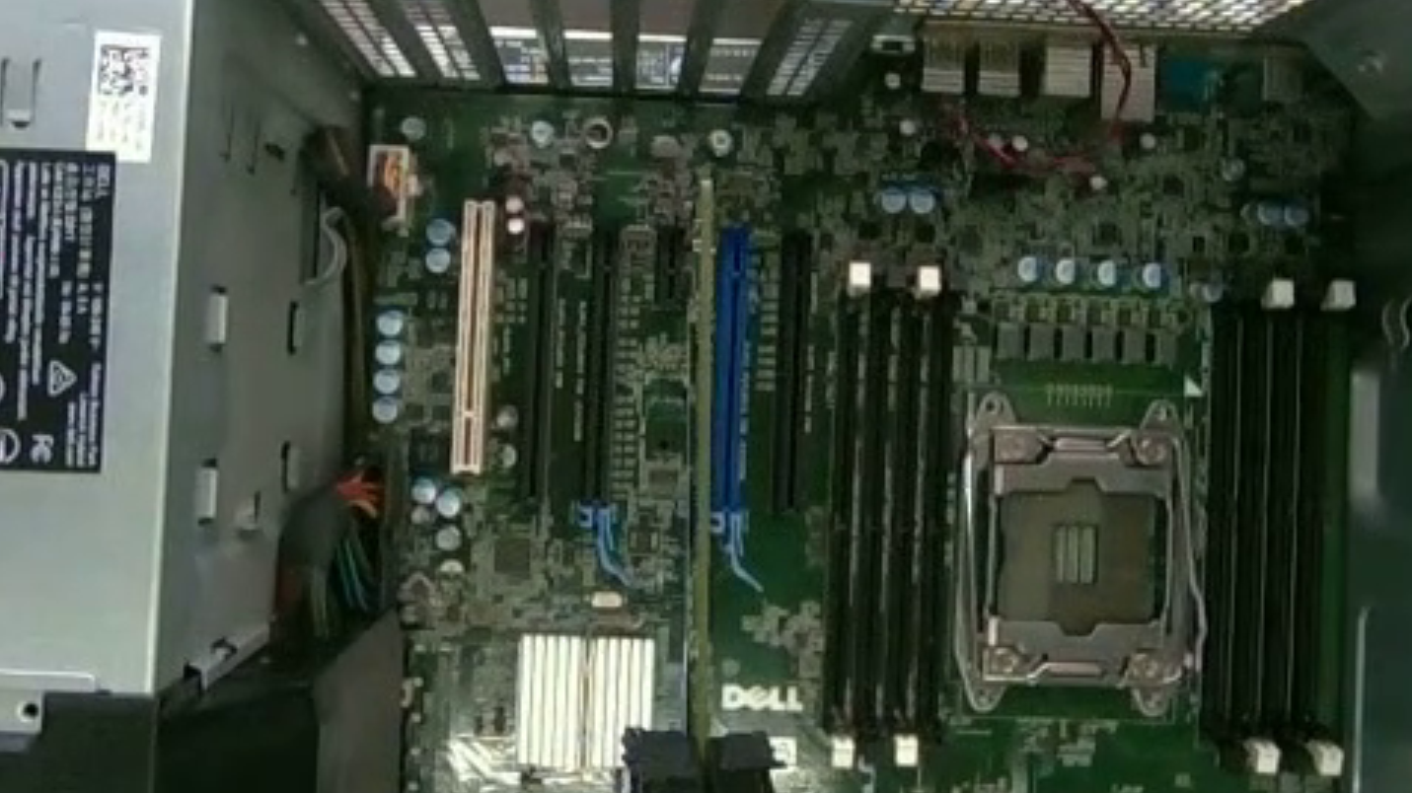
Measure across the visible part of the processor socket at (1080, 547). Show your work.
Actual size ≈ 8.3 cm
Edge pixels: (1076, 685), (1085, 428)
Size in the image = √((1085 - 1076)² + (685 - 428)²) = 257 px
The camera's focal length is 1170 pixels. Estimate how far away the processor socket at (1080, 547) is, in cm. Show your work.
Depth = focal length × actual size / size in the image = 1170 × 8.3 / 257 = 37.8 cm
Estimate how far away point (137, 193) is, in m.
0.232
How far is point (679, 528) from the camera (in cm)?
37.7
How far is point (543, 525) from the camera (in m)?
0.376
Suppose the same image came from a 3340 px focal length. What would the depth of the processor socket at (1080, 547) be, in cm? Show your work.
Depth = focal length × actual size / size in the image = 3340 × 8.3 / 257 = 107.9 cm
